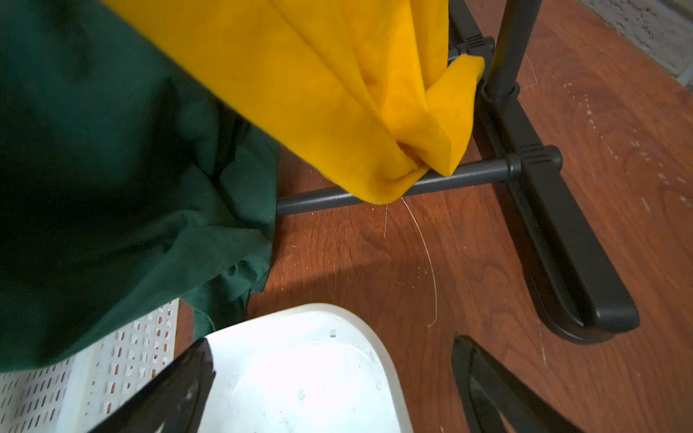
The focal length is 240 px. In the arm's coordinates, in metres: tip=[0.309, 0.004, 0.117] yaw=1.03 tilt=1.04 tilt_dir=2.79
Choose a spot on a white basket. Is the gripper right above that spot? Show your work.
White basket: pixel (112, 367)
Spot straight below the gripper: (378, 361)
Error right in the picture: about -0.176 m
Error up in the picture: about -0.006 m
Picture right, in the arm's axes = (cos(yaw), sin(yaw)) = (cos(1.03), sin(1.03)) = (0.515, 0.857)
Picture up, in the arm's axes = (-sin(yaw), cos(yaw)) = (-0.857, 0.515)
Move = error right * picture right + error up * picture up = -0.176 * (0.515, 0.857) + (-0.006) * (-0.857, 0.515) = (-0.085, -0.154) m
Target = tip + move = (0.309, 0.004) + (-0.085, -0.154) = (0.224, -0.150) m
Length of the move = sqrt((-0.085)^2 + (-0.154)^2) = 0.176 m
Lined up (within 0.02 m)? 0.176 >= 0.02, so no
